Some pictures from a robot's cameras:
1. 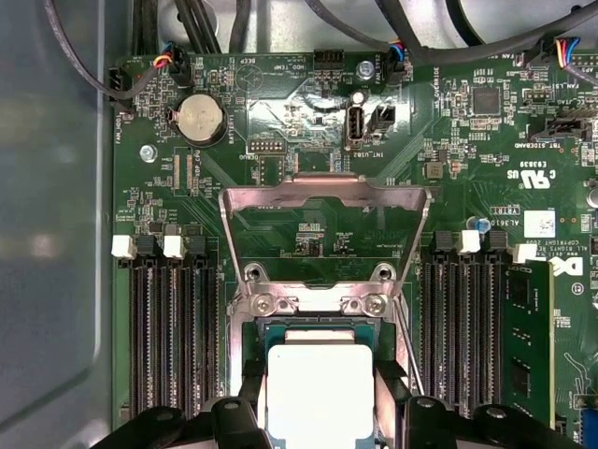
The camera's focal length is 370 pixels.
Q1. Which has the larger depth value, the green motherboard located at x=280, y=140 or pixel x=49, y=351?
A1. The green motherboard located at x=280, y=140

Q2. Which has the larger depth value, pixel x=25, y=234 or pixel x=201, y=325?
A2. Pixel x=201, y=325

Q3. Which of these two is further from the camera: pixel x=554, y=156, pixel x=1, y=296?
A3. Pixel x=554, y=156

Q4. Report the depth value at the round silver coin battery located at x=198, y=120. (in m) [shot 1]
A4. 0.155 m

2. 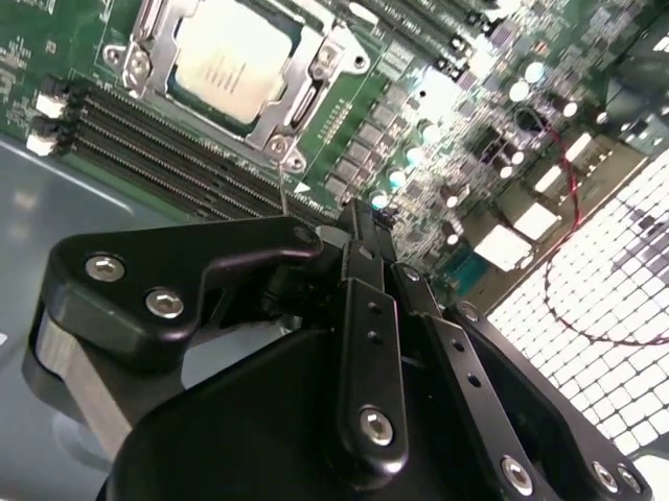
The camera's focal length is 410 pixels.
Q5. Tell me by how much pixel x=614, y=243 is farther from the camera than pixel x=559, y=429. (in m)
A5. 0.154 m

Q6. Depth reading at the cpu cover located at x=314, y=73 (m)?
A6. 0.180 m

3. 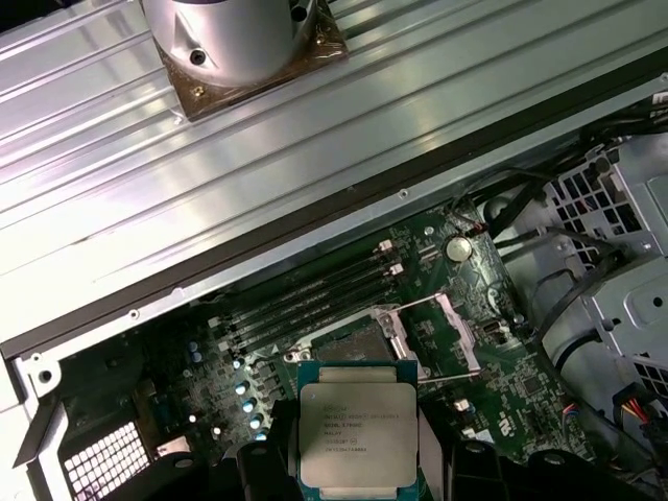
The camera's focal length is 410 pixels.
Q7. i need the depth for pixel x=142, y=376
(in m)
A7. 0.313 m

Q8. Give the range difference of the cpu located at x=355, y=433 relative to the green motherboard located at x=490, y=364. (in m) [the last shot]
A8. -0.183 m

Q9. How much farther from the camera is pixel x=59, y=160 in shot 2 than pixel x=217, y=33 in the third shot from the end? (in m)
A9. 0.029 m

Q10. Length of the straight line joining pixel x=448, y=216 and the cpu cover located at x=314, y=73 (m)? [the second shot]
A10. 0.100 m

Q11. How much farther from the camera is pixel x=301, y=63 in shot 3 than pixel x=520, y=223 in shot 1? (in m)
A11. 0.214 m

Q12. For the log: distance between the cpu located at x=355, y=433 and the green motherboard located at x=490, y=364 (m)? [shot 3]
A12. 0.219 m

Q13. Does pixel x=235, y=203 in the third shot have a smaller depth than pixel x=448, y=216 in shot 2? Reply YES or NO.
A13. NO

